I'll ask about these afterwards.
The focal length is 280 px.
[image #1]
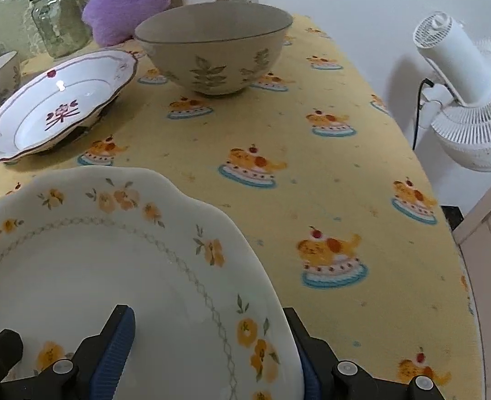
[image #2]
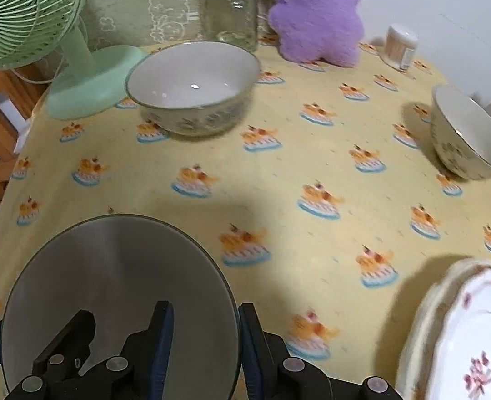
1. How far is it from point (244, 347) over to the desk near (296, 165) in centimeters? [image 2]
21
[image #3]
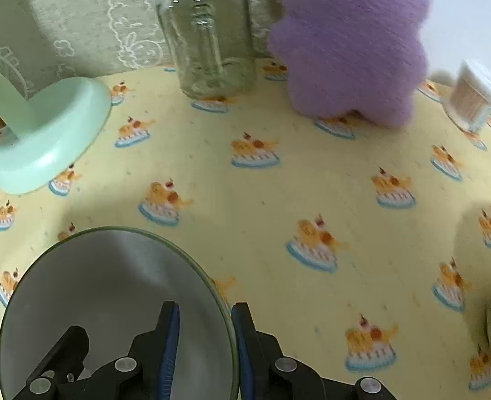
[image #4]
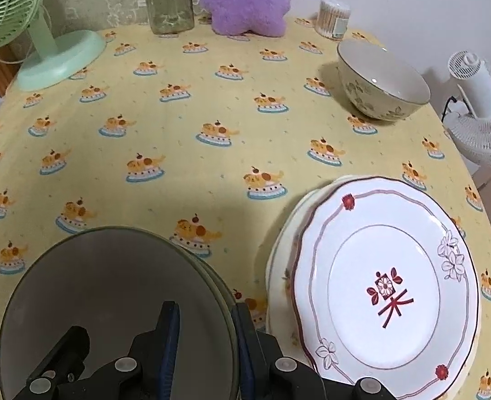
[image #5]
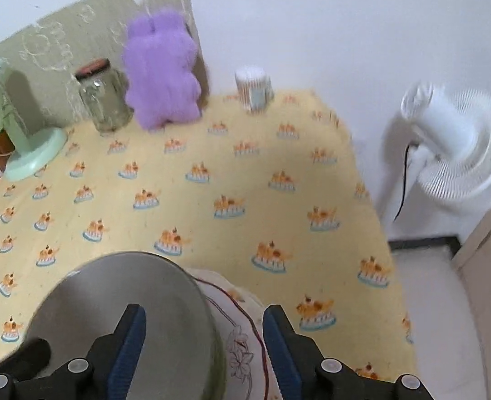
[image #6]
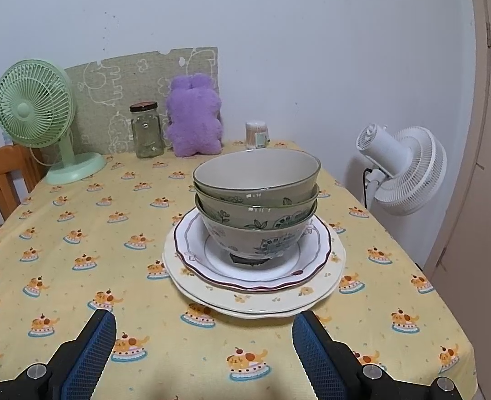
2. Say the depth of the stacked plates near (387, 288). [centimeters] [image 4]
20
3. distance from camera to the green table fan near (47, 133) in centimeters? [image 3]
24
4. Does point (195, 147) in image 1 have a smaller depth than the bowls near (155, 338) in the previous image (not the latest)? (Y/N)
N
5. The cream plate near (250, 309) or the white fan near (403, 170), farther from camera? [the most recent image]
white fan
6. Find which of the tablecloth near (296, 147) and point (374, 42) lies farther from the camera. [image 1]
point (374, 42)
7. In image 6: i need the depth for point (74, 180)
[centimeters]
59
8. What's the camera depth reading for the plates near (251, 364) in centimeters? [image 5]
18
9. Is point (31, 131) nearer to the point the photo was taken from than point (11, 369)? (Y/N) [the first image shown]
N
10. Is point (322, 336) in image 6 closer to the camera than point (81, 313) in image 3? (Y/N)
Y
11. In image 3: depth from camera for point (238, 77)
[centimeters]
24
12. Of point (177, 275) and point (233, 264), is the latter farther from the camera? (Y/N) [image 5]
Y
